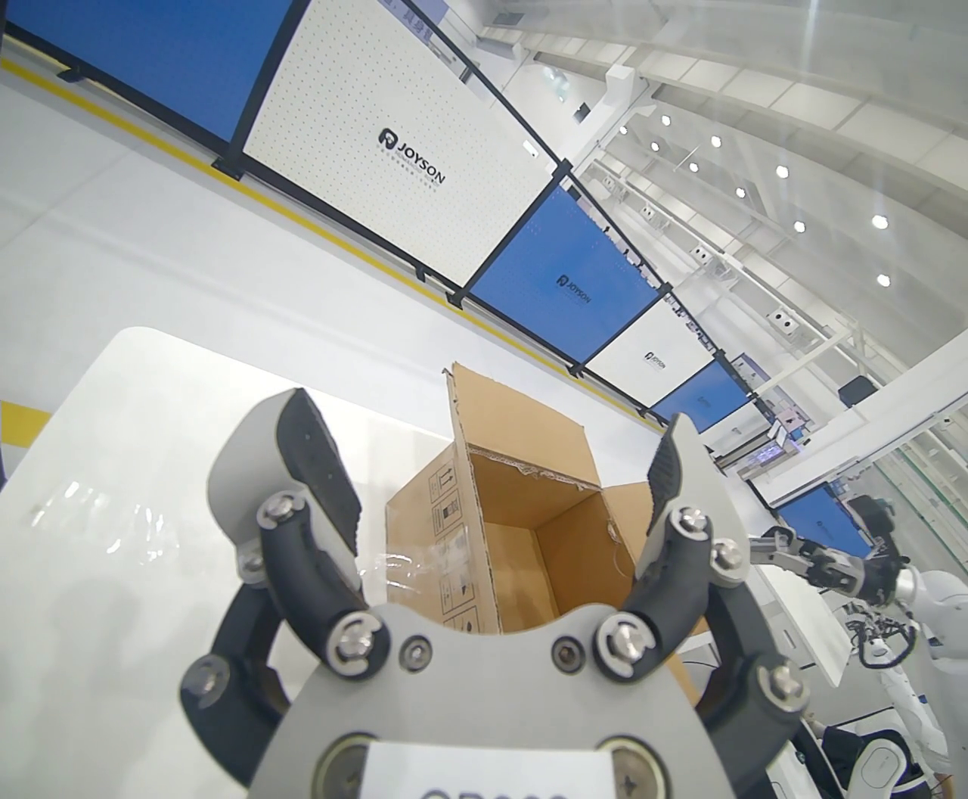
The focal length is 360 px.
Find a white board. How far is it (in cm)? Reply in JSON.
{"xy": [364, 117], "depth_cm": 178.5}
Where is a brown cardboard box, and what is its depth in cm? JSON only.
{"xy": [509, 533], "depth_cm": 61.6}
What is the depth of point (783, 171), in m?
4.895
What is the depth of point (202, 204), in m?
1.502
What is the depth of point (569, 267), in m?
2.713
